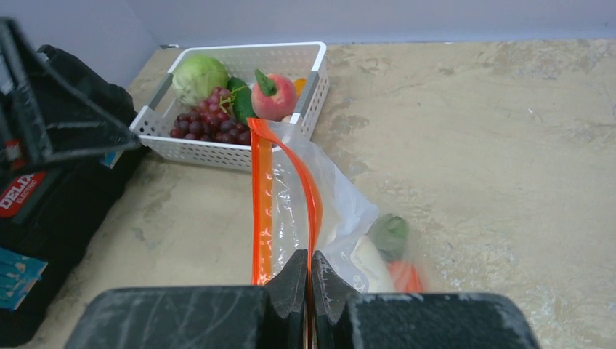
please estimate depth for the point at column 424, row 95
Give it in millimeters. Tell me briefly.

Along the camera's viewing axis, the point at column 424, row 95 is 484 mm out.

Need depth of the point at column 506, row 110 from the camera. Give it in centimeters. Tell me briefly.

The distance between the lens and the point at column 506, row 110 is 43.1 cm.

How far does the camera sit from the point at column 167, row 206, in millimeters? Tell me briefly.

The point at column 167, row 206 is at a depth of 516 mm.

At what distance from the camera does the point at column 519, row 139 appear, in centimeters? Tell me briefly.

Measured from the camera, the point at column 519, row 139 is 40.4 cm away.

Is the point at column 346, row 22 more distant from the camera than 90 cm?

no

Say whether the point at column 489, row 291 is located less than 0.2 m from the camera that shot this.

no

